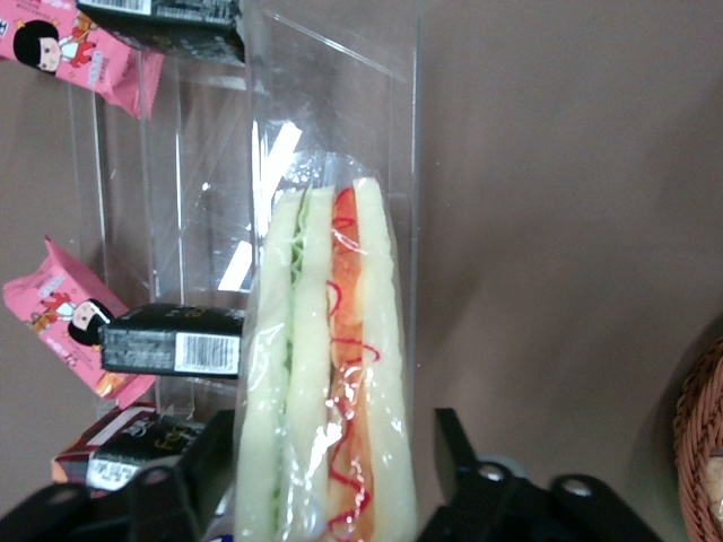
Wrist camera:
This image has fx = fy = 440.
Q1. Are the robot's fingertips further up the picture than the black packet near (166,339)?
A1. No.

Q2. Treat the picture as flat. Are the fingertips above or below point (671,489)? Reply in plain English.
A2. In the picture, the fingertips are above point (671,489).

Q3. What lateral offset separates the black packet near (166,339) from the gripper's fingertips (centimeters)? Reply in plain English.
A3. The left/right gap between the gripper fingers and the black packet near (166,339) measures 9.2 centimeters left.

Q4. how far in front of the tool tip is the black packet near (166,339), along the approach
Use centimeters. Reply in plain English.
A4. To be level with the black packet near (166,339), the gripper must still advance 6.5 centimeters.

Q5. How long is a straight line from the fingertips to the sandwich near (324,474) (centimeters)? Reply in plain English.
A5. Measured from the fingertips, the sandwich near (324,474) is 3.5 centimeters away.

